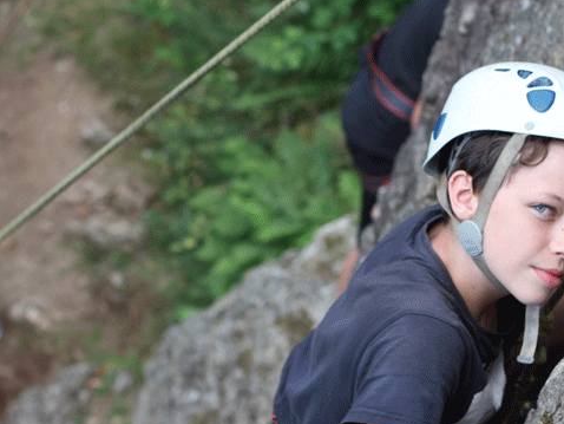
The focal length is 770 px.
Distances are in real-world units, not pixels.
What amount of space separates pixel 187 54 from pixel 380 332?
25.4 ft

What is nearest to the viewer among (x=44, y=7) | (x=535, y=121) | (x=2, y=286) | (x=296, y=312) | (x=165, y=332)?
(x=535, y=121)

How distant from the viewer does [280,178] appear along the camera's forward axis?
7533 millimetres

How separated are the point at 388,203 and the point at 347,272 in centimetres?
52

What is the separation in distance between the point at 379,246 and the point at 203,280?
17.6 ft

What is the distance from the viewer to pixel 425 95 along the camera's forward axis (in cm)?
410

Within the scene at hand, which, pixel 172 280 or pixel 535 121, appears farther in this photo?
pixel 172 280

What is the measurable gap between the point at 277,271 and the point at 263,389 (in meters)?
1.04

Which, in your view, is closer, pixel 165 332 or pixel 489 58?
pixel 489 58

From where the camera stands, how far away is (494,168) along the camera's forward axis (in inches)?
77.4

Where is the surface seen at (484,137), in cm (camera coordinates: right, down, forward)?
(54, -20, 204)

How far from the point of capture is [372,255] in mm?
2341

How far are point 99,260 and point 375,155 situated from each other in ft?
15.1

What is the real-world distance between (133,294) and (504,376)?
639 centimetres

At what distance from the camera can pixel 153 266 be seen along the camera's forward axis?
8315mm

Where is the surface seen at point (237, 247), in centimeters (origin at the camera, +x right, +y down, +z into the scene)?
(-41, 33, 724)

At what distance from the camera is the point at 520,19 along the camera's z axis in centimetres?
354

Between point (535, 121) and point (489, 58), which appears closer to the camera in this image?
point (535, 121)

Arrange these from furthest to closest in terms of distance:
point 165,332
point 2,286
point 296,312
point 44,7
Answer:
point 44,7 → point 2,286 → point 165,332 → point 296,312

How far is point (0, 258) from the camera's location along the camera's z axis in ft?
28.8

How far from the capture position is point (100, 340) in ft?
26.0

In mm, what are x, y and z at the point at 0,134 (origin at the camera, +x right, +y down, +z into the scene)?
(-3383, -929, 9567)

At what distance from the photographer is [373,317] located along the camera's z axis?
1.90 meters
